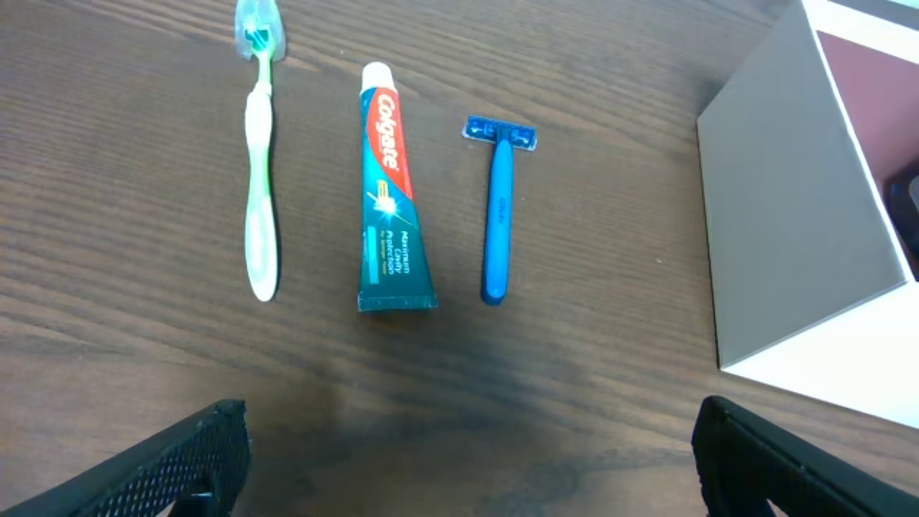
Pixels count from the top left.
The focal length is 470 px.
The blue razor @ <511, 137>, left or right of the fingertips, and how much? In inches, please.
right by 1.1
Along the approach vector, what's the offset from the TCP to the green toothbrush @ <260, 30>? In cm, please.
21.8
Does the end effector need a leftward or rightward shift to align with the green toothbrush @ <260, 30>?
left
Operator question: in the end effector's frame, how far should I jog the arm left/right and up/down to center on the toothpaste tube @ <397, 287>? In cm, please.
left by 2.8 and down by 2.8
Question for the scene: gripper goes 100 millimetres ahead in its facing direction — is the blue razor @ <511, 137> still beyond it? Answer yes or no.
Yes.
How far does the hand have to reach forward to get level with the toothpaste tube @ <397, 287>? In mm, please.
107
